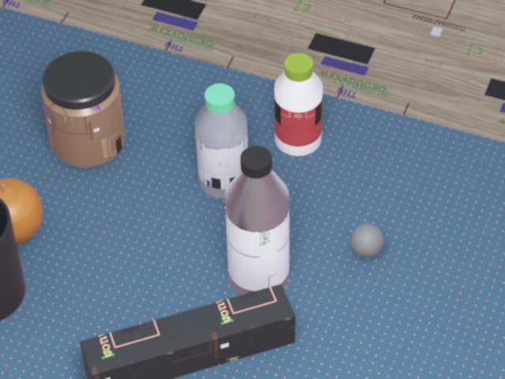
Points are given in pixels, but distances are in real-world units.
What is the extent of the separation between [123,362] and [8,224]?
175 mm

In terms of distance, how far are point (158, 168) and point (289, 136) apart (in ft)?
0.485

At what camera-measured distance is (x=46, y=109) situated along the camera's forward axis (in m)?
1.647

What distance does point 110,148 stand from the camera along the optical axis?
1682mm

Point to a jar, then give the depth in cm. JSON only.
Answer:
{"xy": [83, 109], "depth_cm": 162.4}

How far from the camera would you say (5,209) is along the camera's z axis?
1514 millimetres

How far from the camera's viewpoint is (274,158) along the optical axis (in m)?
1.700

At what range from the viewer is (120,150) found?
1.703m

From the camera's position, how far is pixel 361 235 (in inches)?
62.47

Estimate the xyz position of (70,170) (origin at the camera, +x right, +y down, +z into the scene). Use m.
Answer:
(-0.199, -0.021, 1.694)

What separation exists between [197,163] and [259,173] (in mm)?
213

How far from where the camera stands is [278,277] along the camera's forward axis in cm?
156.0

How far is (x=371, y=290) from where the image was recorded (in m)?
1.582

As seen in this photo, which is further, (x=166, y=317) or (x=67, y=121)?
(x=67, y=121)

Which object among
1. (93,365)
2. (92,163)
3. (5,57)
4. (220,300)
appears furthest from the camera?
(5,57)

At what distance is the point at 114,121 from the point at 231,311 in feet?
0.903

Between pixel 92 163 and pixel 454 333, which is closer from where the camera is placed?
pixel 454 333

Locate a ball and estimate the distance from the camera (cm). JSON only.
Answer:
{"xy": [367, 240], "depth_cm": 158.4}

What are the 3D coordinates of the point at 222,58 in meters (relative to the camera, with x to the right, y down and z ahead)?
(-0.060, -0.258, 3.072)
